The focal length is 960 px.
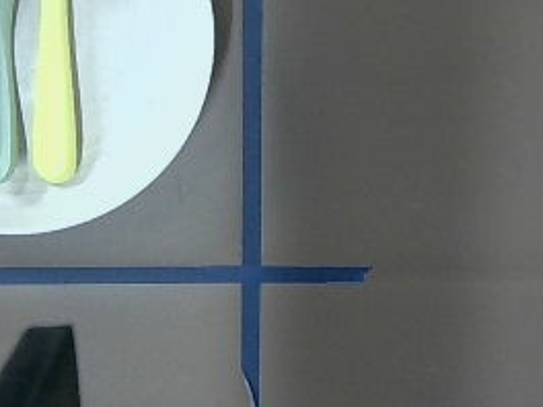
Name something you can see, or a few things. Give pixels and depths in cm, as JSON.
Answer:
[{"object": "fork", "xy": [54, 33], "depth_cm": 45.2}]

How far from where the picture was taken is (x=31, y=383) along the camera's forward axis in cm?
12.7

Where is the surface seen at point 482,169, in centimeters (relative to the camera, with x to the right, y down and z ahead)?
(10.9, -1.8, 49.4)

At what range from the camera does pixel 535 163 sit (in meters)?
0.493

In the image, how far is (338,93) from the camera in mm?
478

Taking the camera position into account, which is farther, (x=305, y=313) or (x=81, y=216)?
(x=305, y=313)

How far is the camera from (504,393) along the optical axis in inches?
21.48

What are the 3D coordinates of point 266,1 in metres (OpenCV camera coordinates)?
(-0.003, -0.098, 0.461)

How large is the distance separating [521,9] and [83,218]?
240 mm

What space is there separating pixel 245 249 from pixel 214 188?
3.8 cm

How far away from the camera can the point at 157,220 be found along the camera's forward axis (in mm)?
506

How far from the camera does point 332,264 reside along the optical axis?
0.514m

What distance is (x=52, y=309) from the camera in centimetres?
52.4

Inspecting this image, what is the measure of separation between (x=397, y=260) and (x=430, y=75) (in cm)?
10.2

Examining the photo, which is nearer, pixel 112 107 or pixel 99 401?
pixel 112 107

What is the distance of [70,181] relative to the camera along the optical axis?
48.8cm

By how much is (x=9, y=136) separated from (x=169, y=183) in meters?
0.083
